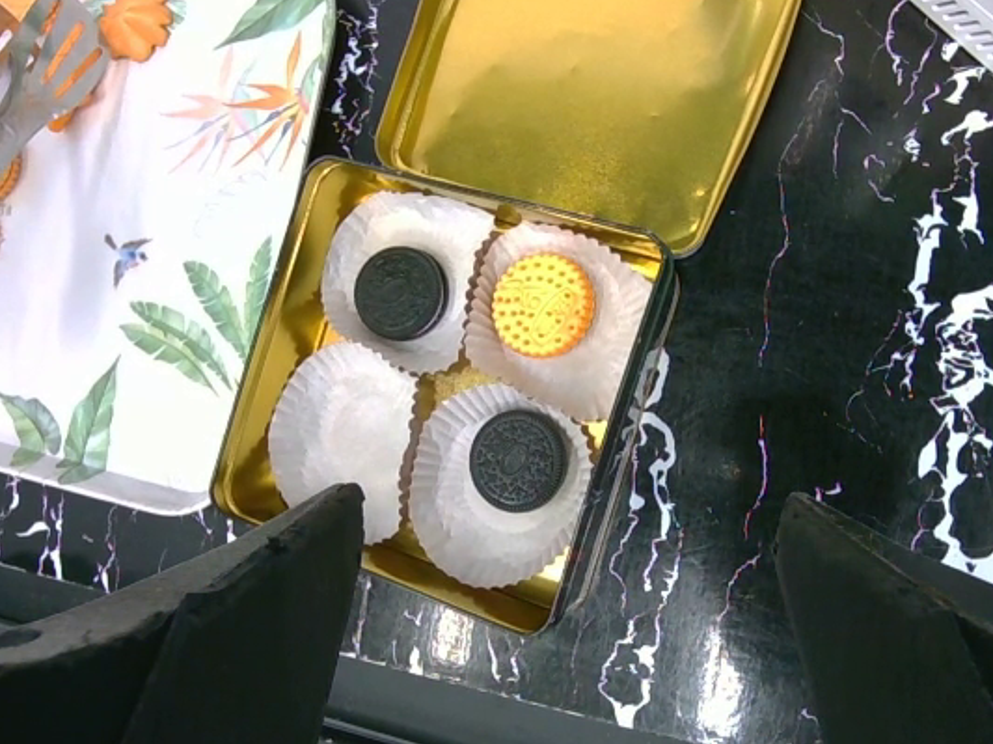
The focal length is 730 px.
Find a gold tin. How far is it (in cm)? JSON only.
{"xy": [589, 86], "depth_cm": 34.7}
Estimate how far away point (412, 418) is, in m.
0.329
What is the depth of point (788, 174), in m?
0.325
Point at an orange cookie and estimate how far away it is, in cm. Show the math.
Location: (544, 301)
Edge pixels: (544, 254), (544, 357)
Apparent span = 357 - 254 = 103 px
Physical span ≈ 4.7 cm
Depth = focal length · physical span / apparent span = 730 · 4.7 / 103 = 33.3 cm
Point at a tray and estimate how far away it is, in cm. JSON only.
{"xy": [105, 347], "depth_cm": 40.2}
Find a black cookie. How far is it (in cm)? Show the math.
Location: (518, 450)
Edge pixels: (518, 411), (518, 511)
Apparent span = 511 - 411 = 100 px
Physical span ≈ 4.6 cm
Depth = focal length · physical span / apparent span = 730 · 4.6 / 100 = 33.6 cm
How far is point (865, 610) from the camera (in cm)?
10.3
